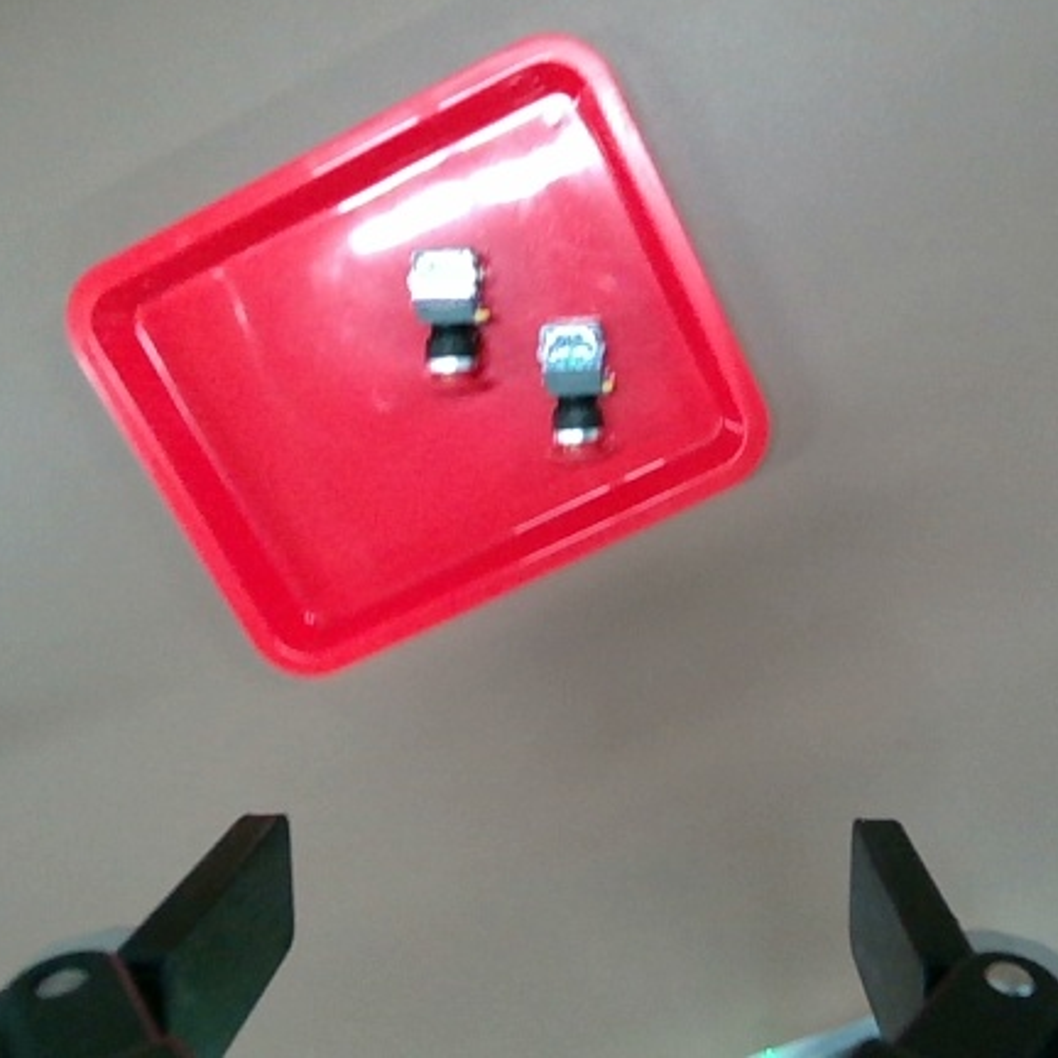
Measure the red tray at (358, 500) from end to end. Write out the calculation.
Physical span ≈ 33.0 cm
Edges: (161, 488), (683, 235)
Span in pixels = √((683 − 161)² + (488 − 235)²) = 580 px
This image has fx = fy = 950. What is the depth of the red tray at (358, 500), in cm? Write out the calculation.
Depth = focal length × physical span / span in pixels = 950 × 33.0 / 580 = 54.1 cm
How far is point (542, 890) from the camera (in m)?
0.631
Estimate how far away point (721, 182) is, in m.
0.535
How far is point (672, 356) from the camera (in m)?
0.554
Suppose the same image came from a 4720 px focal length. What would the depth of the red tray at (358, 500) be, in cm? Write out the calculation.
Depth = focal length × physical span / span in pixels = 4720 × 33.0 / 580 = 268.6 cm
